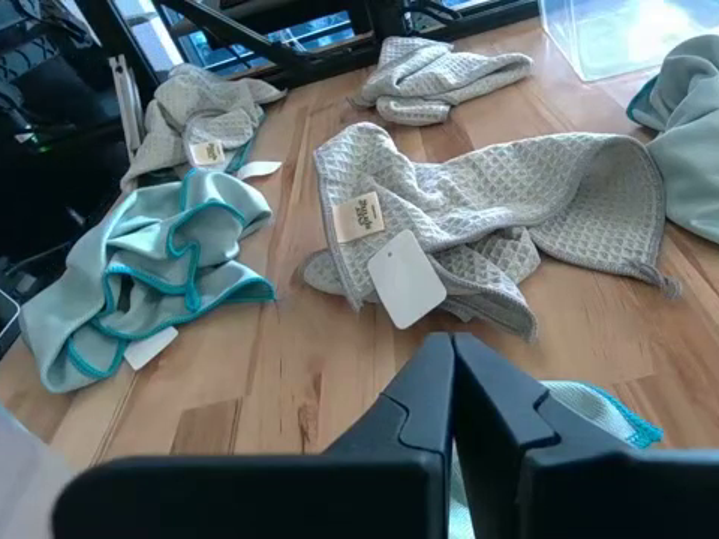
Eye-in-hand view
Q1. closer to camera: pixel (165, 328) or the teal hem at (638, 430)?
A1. teal hem at (638, 430)

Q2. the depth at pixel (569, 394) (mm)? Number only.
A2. 197

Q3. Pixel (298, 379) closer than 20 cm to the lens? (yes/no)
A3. No.

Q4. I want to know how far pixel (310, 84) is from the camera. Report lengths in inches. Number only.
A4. 27.9

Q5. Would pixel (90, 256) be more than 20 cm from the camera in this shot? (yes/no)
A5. Yes.

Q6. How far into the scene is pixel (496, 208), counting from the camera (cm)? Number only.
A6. 30.2

